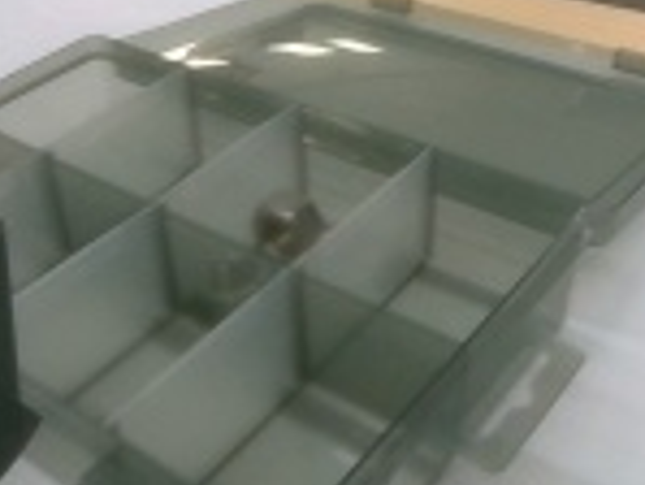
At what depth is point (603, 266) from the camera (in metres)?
0.293

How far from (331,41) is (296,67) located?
0.027 meters

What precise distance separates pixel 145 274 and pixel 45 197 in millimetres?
47

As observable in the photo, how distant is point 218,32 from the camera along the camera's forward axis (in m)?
0.415

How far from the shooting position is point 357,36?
16.14 inches

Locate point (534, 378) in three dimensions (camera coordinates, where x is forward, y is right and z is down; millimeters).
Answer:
(210, 46, 30)

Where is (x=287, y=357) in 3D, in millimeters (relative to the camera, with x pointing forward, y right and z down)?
(243, -9, 29)

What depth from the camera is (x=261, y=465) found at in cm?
23.5

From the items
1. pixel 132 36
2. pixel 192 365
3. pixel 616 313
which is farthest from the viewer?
pixel 132 36

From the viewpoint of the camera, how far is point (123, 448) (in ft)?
0.620

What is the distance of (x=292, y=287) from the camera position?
9.11 inches

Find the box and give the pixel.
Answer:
(235, 274)

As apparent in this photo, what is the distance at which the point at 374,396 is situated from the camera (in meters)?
0.239

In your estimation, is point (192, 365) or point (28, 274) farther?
point (28, 274)

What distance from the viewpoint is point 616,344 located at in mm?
266

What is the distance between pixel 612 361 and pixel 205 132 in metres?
0.157

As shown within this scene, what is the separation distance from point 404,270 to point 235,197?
5.5 centimetres
